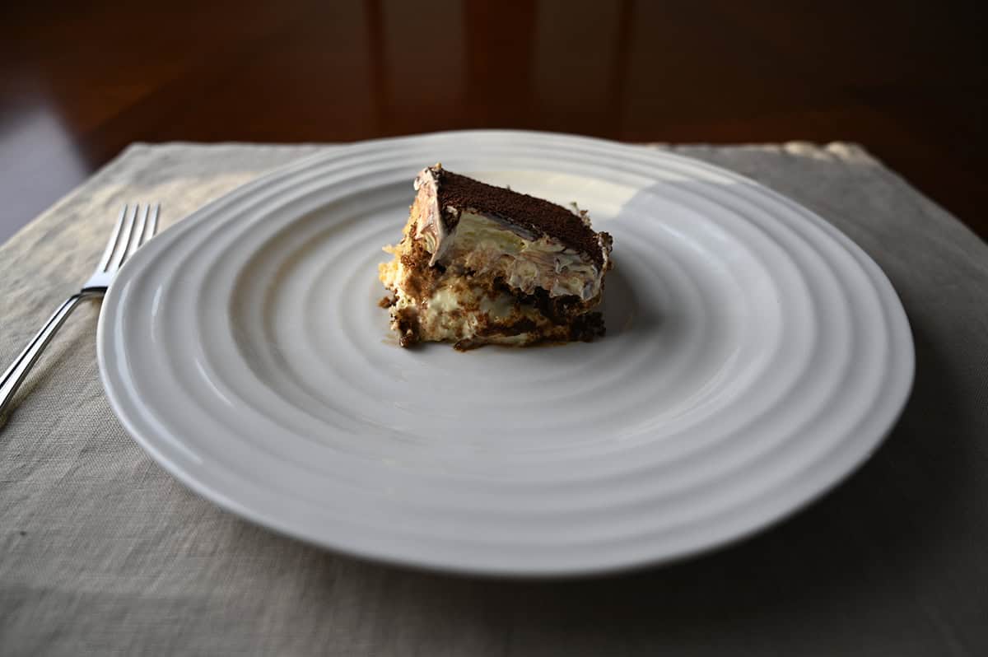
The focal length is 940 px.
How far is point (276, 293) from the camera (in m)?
0.357
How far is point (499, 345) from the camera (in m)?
0.345
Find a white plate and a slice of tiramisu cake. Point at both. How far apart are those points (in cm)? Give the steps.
White plate: pixel (508, 428), depth ≈ 29.6 cm
Slice of tiramisu cake: pixel (494, 267), depth ≈ 35.1 cm
Gap in the image plane ≈ 5.5 cm
Depth gap = 35.1 - 29.6 = 5.5 cm
Total distance = √(gap in the image plane² + depth gap²) = √(5.5² + 5.5²) = 7.8 cm
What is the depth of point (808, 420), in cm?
27.1
